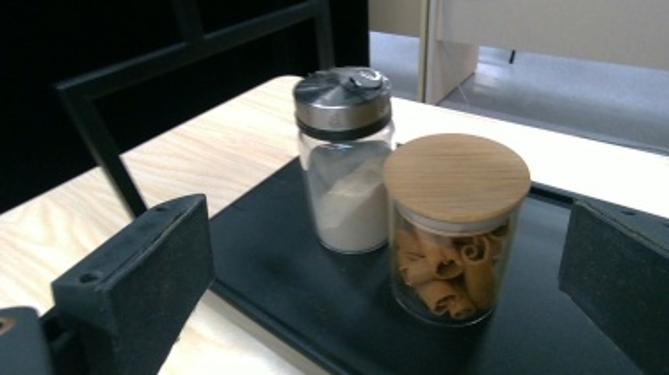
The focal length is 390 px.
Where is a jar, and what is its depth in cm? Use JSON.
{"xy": [458, 176], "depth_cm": 17.4}
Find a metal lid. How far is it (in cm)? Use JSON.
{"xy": [342, 95], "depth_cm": 20.0}
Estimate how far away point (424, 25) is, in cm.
160.4
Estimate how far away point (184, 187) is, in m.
0.35
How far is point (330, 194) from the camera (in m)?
0.23
